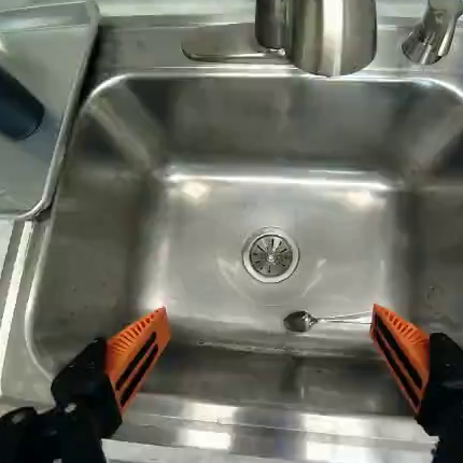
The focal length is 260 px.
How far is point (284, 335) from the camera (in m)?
0.45
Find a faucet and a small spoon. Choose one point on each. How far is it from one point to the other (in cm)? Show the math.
Faucet: pixel (428, 43), depth ≈ 31.7 cm
Small spoon: pixel (298, 321), depth ≈ 46.0 cm
Gap in the image plane ≈ 41.1 cm
Depth gap = 46.0 - 31.7 = 14.3 cm
Total distance = √(gap in the image plane² + depth gap²) = √(41.1² + 14.3²) = 43.5 cm
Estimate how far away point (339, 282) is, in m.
0.47
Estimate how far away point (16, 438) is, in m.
0.09
